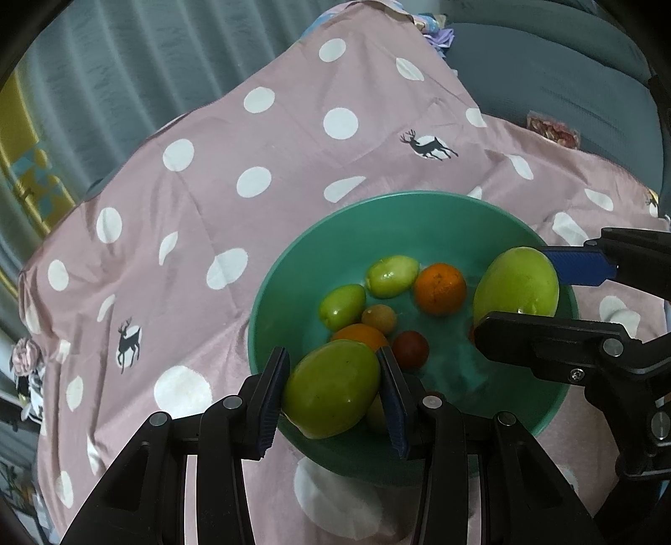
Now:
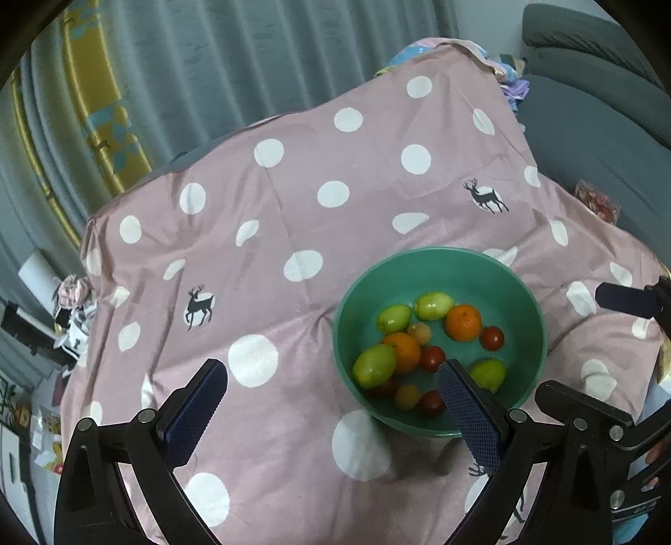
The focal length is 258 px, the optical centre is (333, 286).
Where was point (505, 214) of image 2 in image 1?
[455, 159]
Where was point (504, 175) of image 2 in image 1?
[444, 120]
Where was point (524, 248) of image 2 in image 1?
[489, 188]
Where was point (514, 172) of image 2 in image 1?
[455, 115]
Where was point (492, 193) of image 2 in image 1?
[434, 141]
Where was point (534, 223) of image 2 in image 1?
[490, 163]
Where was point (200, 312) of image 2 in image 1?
[130, 351]
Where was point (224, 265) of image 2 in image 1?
[149, 289]
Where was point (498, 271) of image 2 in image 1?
[467, 209]
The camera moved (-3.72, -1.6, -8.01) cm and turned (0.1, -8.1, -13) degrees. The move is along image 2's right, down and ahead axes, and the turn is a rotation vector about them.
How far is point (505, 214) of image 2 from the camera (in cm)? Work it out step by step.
Match in image 1: (455, 159)
Lens distortion: too large to triangulate
Estimated depth ≈ 42.0 cm
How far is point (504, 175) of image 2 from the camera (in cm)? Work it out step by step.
Match in image 1: (444, 120)
Lens distortion: too large to triangulate
Estimated depth ≈ 43.2 cm
